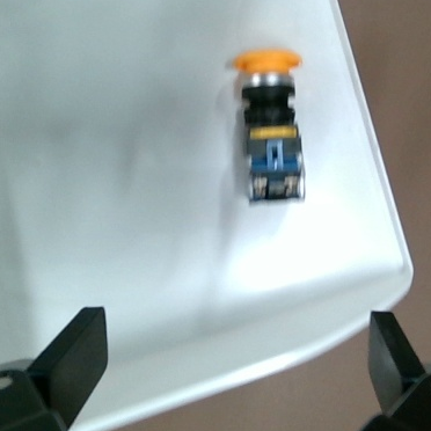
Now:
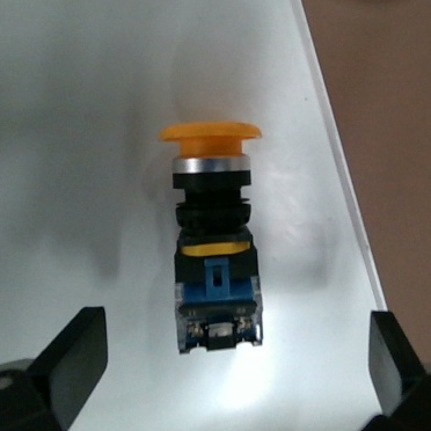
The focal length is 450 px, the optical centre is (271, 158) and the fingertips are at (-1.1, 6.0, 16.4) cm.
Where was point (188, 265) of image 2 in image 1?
[255, 143]
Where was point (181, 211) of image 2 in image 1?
[248, 113]
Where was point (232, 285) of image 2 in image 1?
[284, 158]
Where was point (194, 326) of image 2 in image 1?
[258, 186]
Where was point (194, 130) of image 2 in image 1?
[255, 57]
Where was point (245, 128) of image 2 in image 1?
[290, 56]
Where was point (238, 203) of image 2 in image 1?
[286, 107]
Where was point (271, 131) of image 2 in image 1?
[306, 65]
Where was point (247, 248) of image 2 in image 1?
[294, 134]
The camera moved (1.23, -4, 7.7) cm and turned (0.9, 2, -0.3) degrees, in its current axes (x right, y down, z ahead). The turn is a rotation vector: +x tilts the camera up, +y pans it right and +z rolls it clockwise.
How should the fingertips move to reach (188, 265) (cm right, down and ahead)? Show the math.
Match in image 1: (255, 143)
Lens distortion: small
Corrected for the turn = (255, 143) rotated by (-0.9, -2, 0.3) degrees = (239, 150)
Shift in y = 150 - 265 = -115 px
Pixels from centre = 150 - 158 = -8 px
Depth = (focal length * move down - pixels from centre * move ahead) / shift = (450 * (-4) - (-8) * 7.7) / (-115) = (-1800 - (-61.6)) / (-115) = -1738.4 / (-115) = 15.1 cm
Right of the camera = (x - centre x) * depth / focal length = (188 - 271) * 15.1 / 450 = -2.8 cm
Down from the camera = (y - centre y) * depth / focal length = (265 - 158) * 15.1 / 450 = 3.6 cm
Offset = (right, down, depth) - fingertips = (-2.8, 3.6, 15.1) - (-1.1, 6.0, 16.4) = (-1.7, -2.4, -1.3) cm
Is that point where the fingertips would close? no
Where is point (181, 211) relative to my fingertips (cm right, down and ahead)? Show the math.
Match in image 1: (248, 113)
Lens distortion: small
Corrected for the turn = (248, 113) rotated by (-0.9, -2, 0.3) degrees = (232, 120)
Shift in y = 120 - 211 = -91 px
Pixels from centre = 120 - 158 = -38 px
Depth = (focal length * move down - pixels from centre * move ahead) / shift = (450 * (-4) - (-38) * 7.7) / (-91) = (-1800 - (-292.6)) / (-91) = -1507.4 / (-91) = 16.6 cm
Right of the camera = (x - centre x) * depth / focal length = (181 - 271) * 16.6 / 450 = -3.3 cm
Down from the camera = (y - centre y) * depth / focal length = (211 - 158) * 16.6 / 450 = 2.0 cm
Offset = (right, down, depth) - fingertips = (-3.3, 2.0, 16.6) - (-1.1, 6.0, 16.4) = (-2.2, -4.0, 0.2) cm
Is that point where the fingertips would close? no
